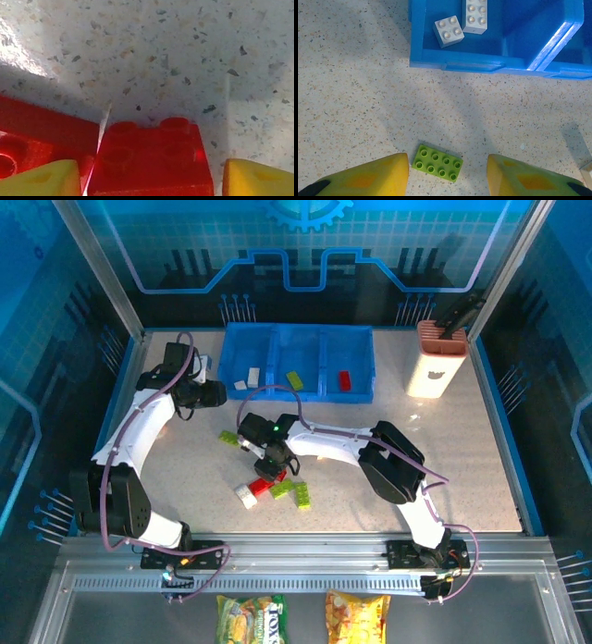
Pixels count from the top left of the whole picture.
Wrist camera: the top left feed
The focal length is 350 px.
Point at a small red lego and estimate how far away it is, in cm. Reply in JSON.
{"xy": [149, 186], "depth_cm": 8.5}
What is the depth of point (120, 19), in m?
0.107
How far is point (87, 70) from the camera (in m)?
0.111
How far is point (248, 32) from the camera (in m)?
0.108
